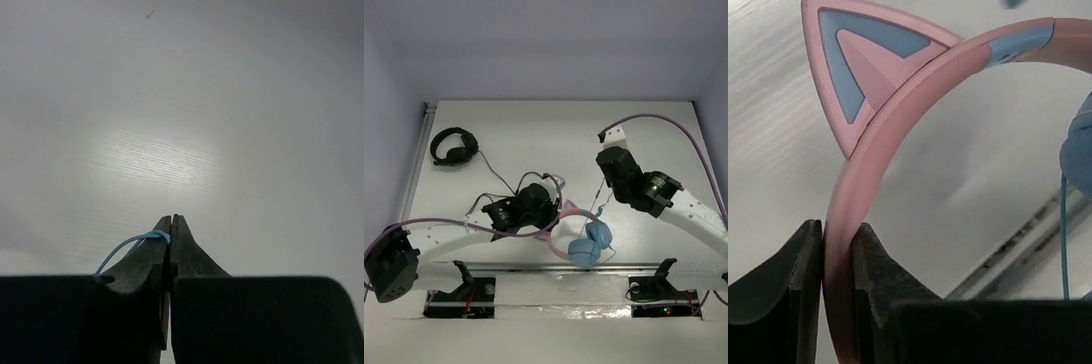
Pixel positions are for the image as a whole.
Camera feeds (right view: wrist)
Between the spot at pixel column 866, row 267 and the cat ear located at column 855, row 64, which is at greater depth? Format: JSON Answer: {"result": "cat ear located at column 855, row 64"}
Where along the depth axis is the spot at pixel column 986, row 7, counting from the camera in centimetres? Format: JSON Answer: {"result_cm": 26.5}
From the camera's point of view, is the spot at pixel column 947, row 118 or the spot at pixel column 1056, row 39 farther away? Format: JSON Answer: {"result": "spot at pixel column 947, row 118"}
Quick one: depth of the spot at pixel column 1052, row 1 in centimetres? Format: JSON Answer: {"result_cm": 28.5}
